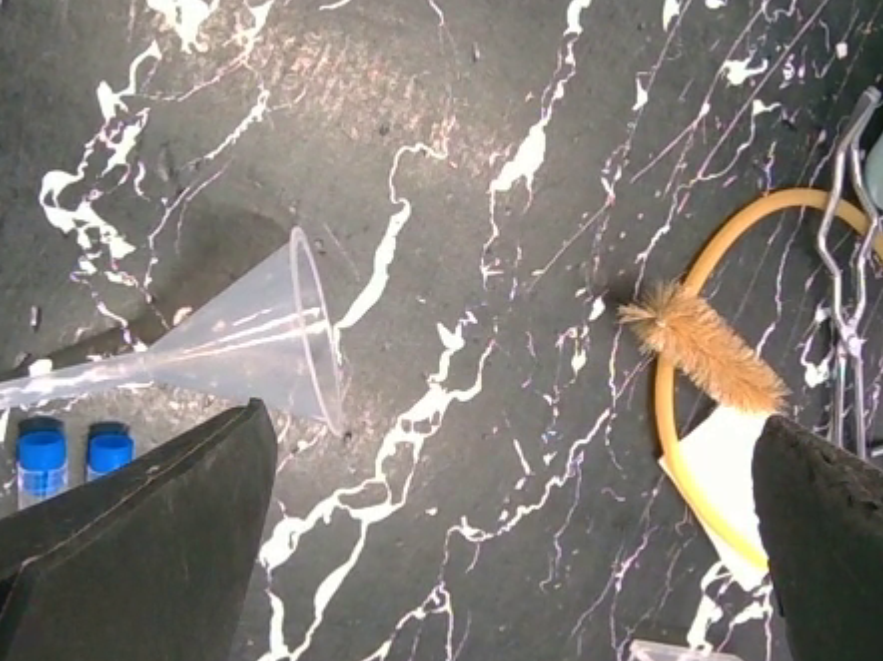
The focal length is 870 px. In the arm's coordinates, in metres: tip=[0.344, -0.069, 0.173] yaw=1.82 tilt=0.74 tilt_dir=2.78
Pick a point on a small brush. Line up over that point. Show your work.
Small brush: at (680, 326)
Going straight down, the gripper lands at: (306, 263)
Error right in the picture: about 0.138 m
Error up in the picture: about -0.037 m
Picture right, in the arm's axes = (cos(yaw), sin(yaw)) = (cos(1.82), sin(1.82)) = (-0.247, 0.969)
Picture up, in the arm's axes = (-sin(yaw), cos(yaw)) = (-0.969, -0.247)
Move = error right * picture right + error up * picture up = 0.138 * (-0.247, 0.969) + (-0.037) * (-0.969, -0.247) = (0.002, 0.143) m
Goal = tip + move = (0.344, -0.069) + (0.002, 0.143) = (0.346, 0.074) m
Length of the move = sqrt(0.002^2 + 0.143^2) = 0.143 m
Lined up to begin with (within 0.02 m)? 0.143 >= 0.02, so no
